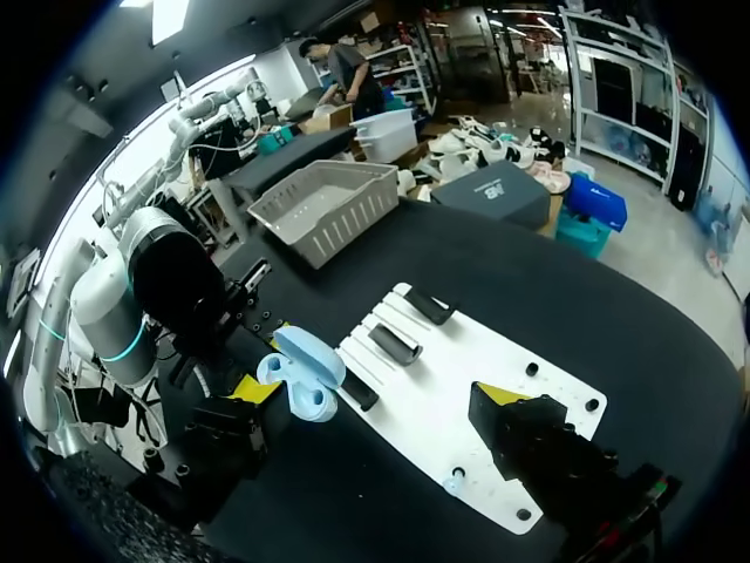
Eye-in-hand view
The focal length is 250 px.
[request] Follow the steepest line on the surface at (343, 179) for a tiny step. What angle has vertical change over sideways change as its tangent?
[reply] roughly 83 deg
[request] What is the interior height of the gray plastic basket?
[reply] roughly 3.1 inches
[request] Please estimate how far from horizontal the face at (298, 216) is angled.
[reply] roughly 0 deg
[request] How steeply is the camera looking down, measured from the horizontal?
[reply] roughly 44 deg
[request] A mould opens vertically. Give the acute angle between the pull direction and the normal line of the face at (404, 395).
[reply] roughly 1 deg
